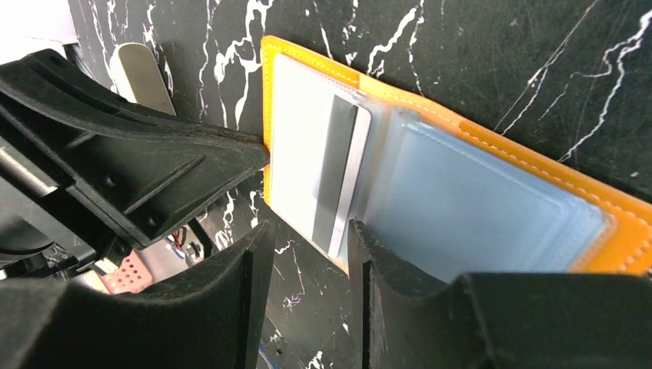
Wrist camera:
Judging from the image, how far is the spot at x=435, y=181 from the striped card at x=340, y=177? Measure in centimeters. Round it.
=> 5
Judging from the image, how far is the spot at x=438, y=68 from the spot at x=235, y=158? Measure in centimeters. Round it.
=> 11
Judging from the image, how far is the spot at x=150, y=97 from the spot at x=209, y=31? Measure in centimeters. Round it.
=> 10
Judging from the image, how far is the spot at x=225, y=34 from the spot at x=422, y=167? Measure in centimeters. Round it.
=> 14
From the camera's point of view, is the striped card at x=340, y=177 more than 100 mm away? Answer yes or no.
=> yes
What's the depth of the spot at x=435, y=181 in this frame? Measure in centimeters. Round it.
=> 11
